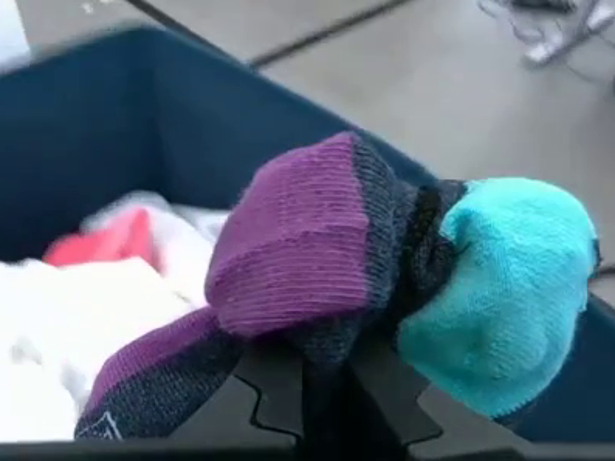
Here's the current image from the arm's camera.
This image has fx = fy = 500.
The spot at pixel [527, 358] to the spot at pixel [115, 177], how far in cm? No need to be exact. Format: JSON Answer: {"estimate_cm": 30}
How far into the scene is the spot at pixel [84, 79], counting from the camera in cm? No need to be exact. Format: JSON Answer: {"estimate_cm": 29}
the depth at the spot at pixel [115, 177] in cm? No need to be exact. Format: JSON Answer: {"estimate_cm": 34}
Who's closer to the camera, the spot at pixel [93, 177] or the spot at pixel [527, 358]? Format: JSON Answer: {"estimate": "spot at pixel [527, 358]"}
